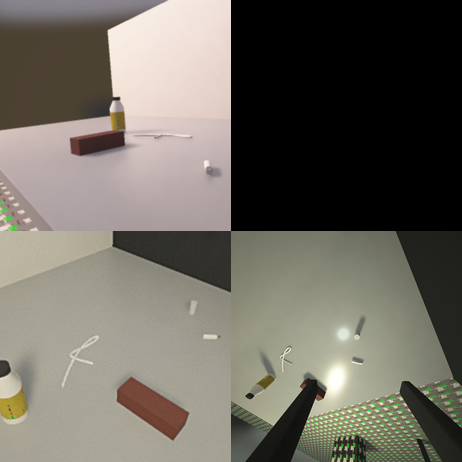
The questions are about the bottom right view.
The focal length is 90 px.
(1) I wonder if the cylinder at x=357, y=335 is further away from the camera than the bottle at x=261, y=386. Yes or no?
Solution: no
(2) I wonder if the block at x=320, y=390 is further away from the camera than the plug at x=357, y=361. Yes or no?
Solution: yes
(3) I wonder if the point at x=311, y=270 is further away from the camera than the point at x=348, y=377. Yes or no?
Solution: no
(4) I wonder if the point at x=447, y=257 is further away from the camera than the point at x=379, y=354. Yes or no?
Solution: no
(5) I wonder if the point at x=452, y=387 is further away from the camera than the point at x=339, y=291. Yes or no?
Solution: yes
